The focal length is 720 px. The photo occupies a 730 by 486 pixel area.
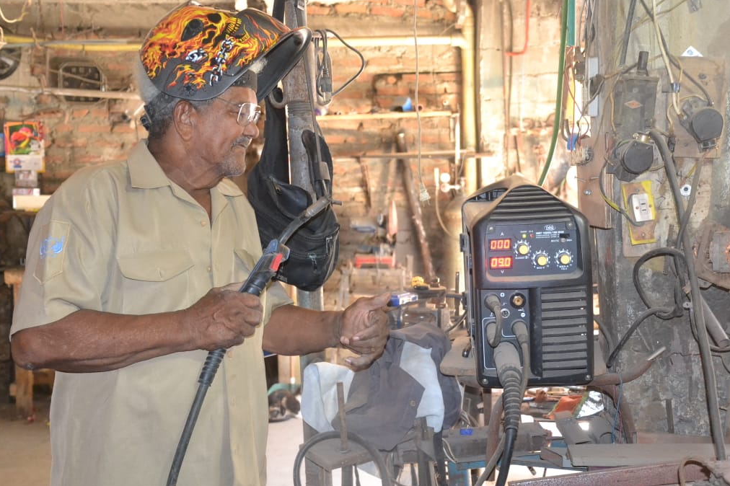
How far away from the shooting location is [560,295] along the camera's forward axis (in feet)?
5.36

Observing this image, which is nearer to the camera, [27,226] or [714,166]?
[714,166]

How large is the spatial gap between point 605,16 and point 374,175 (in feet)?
13.0

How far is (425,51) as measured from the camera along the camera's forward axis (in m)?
6.03

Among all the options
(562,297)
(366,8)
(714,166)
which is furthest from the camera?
(366,8)

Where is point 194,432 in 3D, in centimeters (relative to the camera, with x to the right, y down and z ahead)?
(-37, 41, 157)

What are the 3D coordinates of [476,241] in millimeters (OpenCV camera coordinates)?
(255, -4, 1638)

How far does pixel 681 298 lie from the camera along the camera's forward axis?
6.72 ft

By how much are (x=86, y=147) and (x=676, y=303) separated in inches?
210

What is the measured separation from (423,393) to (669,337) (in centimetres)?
77

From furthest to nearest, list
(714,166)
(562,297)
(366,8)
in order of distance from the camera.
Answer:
(366,8) > (714,166) > (562,297)

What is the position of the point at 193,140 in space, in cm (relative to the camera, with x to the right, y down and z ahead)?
(-40, -24, 167)

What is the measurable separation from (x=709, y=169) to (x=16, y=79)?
5.70 m

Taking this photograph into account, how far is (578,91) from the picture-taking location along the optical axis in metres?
4.50

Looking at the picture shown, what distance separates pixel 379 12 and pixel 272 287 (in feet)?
14.8

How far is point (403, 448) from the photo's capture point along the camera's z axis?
2261 millimetres

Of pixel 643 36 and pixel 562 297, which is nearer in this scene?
pixel 562 297

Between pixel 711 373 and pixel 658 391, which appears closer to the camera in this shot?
pixel 711 373

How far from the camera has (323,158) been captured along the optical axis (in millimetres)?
2388

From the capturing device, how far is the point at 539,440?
2.04 m

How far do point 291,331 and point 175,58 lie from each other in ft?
2.38

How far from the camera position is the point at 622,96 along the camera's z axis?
6.66 feet

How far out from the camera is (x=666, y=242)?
2.13 m
